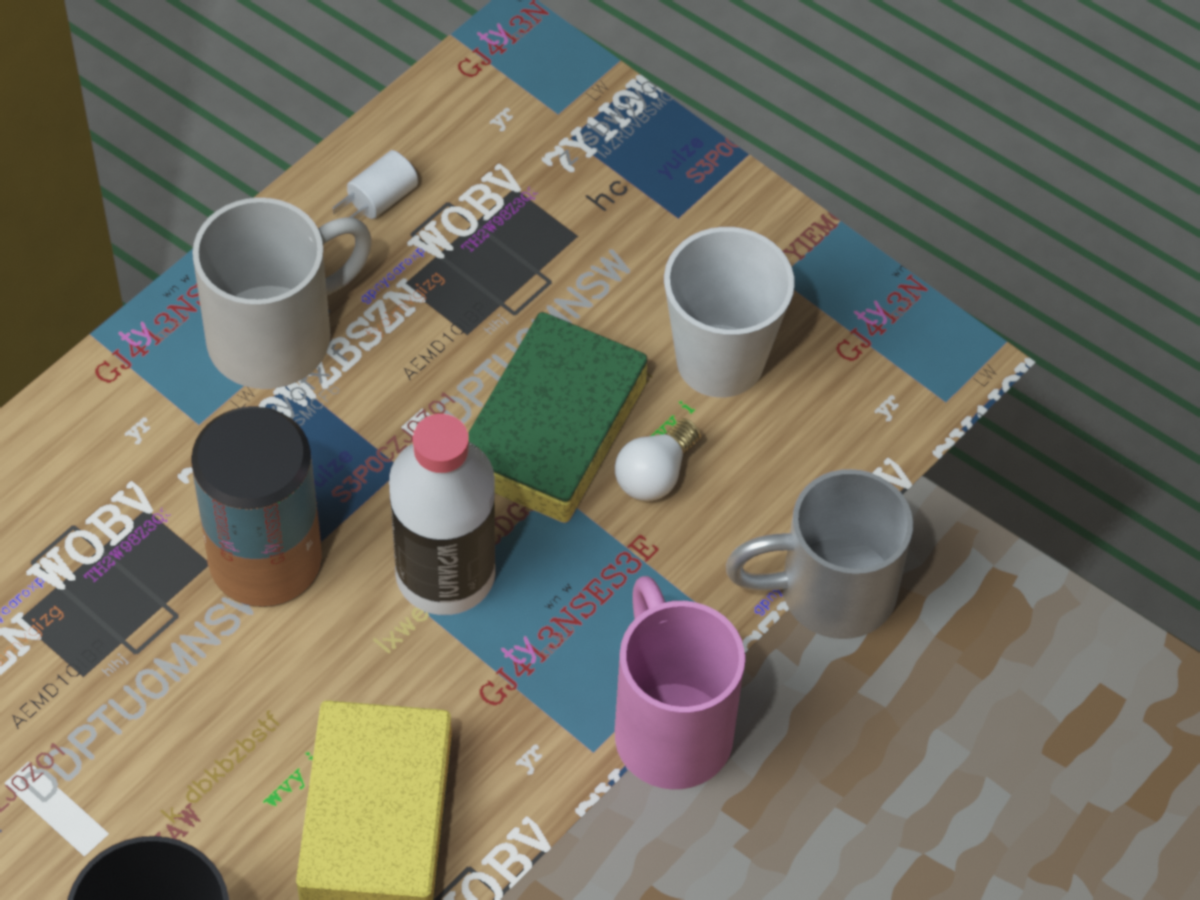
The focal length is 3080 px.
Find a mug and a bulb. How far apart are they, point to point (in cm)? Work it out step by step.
Mug: pixel (267, 267), depth ≈ 188.1 cm
Bulb: pixel (655, 461), depth ≈ 180.2 cm
Gap across the image ≈ 26.3 cm
Depth gap = 188.1 - 180.2 = 7.9 cm
Total distance = sqrt(gap across the image^2 + depth gap^2) = sqrt(26.3^2 + 7.9^2) = 27.5 cm
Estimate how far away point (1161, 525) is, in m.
2.581
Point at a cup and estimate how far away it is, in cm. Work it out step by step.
Location: (726, 298)
Edge pixels: (688, 384), (748, 230)
Size in the image = sqrt((748 - 688)^2 + (384 - 230)^2) = 165 px
Physical size ≈ 10.2 cm
Distance from the camera = focal length * physical size / size in the image = 3080 * 10.2 / 165 = 190.4 cm
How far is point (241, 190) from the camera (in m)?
2.734
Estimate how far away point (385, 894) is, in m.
1.664
